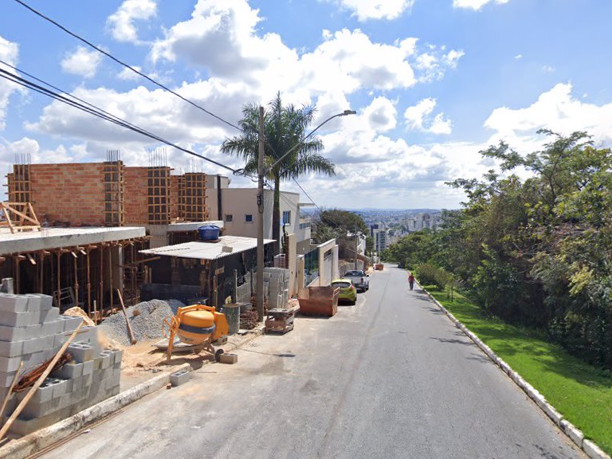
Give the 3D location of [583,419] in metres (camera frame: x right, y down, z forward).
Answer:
(5.15, 3.52, 8.84)

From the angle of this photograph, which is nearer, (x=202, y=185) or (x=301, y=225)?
(x=202, y=185)

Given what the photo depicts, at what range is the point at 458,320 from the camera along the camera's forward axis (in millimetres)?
22166

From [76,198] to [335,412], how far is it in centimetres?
1393

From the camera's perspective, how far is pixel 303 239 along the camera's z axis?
131ft

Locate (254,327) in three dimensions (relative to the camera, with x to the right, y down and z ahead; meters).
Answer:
(-1.91, 3.62, 17.52)

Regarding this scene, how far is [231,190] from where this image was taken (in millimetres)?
29991

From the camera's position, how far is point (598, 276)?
13.4 metres

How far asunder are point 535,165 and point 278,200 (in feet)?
44.6

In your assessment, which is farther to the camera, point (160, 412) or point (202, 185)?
point (202, 185)

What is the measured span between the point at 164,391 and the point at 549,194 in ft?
63.4

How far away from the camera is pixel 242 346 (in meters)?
14.7

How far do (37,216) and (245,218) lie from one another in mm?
13216

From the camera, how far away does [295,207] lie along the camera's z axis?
118ft

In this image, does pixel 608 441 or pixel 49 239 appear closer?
pixel 608 441

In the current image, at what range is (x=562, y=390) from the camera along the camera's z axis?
10900 mm

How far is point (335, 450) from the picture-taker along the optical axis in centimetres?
723

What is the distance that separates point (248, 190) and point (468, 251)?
14167mm

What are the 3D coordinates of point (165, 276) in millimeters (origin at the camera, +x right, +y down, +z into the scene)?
(-5395, 1786, 18076)

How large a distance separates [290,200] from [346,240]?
35.3 metres

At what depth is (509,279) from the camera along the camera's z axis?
77.8 feet

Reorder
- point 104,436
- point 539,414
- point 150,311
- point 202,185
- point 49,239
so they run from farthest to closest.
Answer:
point 202,185 > point 150,311 > point 49,239 > point 539,414 > point 104,436

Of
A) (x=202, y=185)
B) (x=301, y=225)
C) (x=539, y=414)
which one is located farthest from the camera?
(x=301, y=225)
